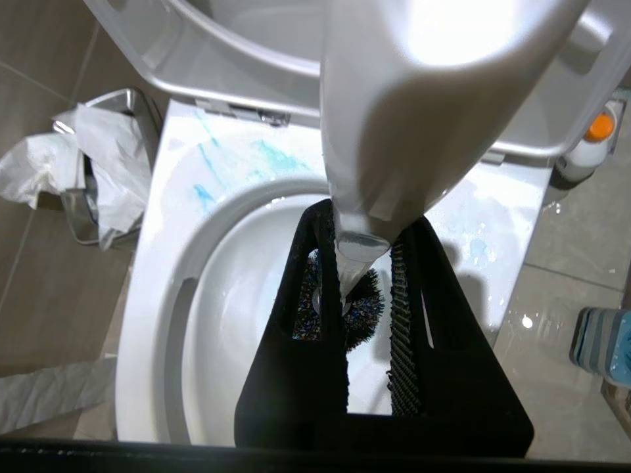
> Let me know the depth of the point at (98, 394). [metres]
approx. 0.795 metres
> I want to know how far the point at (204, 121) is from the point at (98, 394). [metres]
approx. 0.607 metres
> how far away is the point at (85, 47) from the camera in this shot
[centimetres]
approx. 68.5 centimetres
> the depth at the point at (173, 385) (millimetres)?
approx. 485 millimetres
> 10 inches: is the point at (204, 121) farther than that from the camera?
yes
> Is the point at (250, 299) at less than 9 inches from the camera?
no
